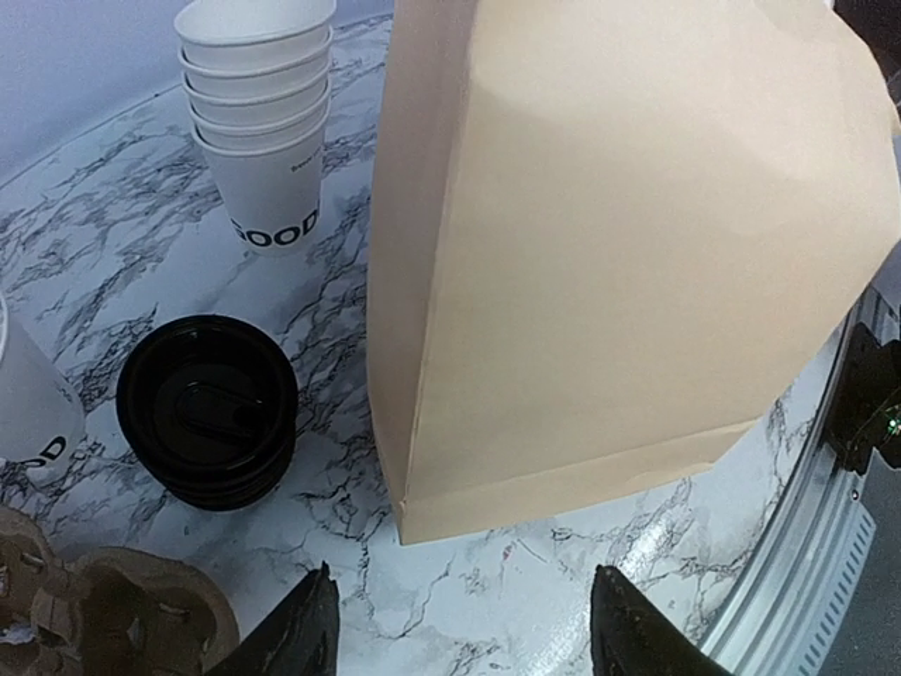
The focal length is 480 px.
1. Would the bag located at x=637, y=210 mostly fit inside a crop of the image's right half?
Yes
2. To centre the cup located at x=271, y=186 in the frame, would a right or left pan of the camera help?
Left
